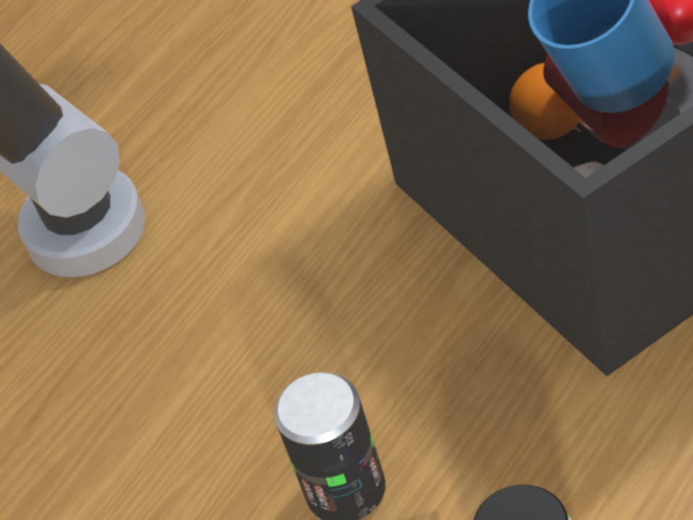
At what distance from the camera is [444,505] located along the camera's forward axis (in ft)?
4.478

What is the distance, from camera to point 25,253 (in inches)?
64.32

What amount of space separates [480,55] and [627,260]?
0.971ft

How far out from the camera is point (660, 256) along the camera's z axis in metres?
1.356

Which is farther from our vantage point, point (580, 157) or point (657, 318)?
point (580, 157)

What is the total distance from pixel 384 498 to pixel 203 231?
0.355 meters

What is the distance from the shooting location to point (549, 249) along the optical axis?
1.363 m

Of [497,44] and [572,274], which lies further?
[497,44]

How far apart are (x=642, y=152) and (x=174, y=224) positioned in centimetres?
52.0

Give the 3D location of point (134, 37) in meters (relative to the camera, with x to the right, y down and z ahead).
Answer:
(-0.222, -0.233, 1.807)

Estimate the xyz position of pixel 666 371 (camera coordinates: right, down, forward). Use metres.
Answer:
(0.261, 0.091, 1.406)

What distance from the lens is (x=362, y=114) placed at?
1.667 meters

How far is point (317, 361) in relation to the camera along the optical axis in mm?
1482

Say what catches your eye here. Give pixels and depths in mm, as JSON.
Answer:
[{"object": "can", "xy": [330, 446], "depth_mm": 1287}]

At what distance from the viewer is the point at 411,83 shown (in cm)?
141.5

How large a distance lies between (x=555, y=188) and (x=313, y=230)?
0.351 metres

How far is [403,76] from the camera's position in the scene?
1.423m

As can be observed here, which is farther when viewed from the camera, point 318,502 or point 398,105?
point 398,105
